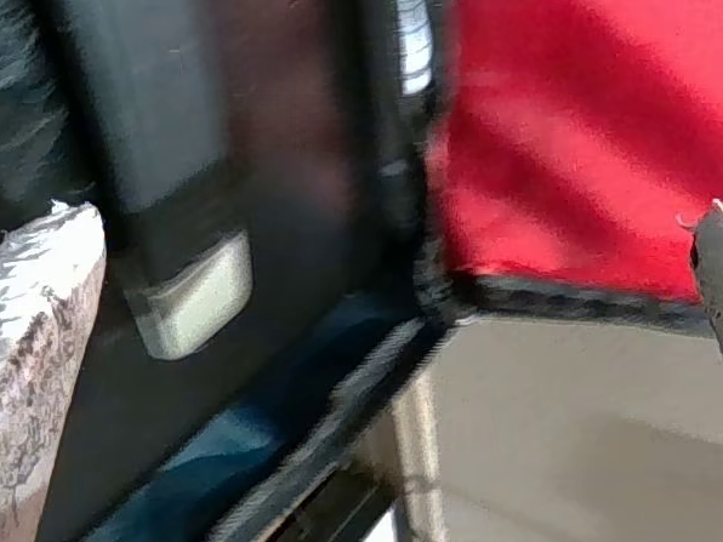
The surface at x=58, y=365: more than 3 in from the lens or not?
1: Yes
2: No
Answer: 1
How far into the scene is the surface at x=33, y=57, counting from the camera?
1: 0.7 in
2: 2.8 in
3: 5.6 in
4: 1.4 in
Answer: 3
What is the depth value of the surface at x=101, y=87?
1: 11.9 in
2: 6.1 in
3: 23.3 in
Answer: 2
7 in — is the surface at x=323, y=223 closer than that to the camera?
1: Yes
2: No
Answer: 2
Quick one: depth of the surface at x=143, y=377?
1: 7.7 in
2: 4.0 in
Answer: 1
